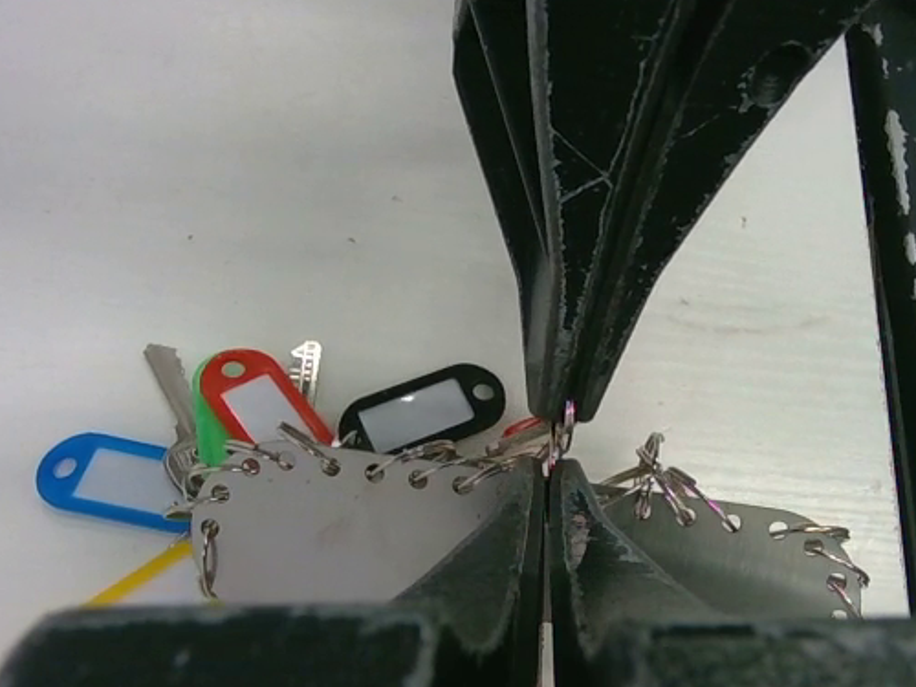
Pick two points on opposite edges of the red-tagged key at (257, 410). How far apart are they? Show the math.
Real size ≈ 2.1 cm
Opposite edges: (228, 433), (290, 385)
Apparent size = √((290 - 228)² + (433 - 385)²) = 78 px
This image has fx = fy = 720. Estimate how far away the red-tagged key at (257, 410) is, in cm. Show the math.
Distance from the camera = focal length × real size / apparent size = 720 × 2.1 / 78 = 19.4 cm
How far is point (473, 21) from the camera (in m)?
0.124
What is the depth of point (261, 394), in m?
0.198
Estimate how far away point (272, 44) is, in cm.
25.4
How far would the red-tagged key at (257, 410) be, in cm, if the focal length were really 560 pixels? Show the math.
Distance from the camera = focal length × real size / apparent size = 560 × 2.1 / 78 = 15.1 cm
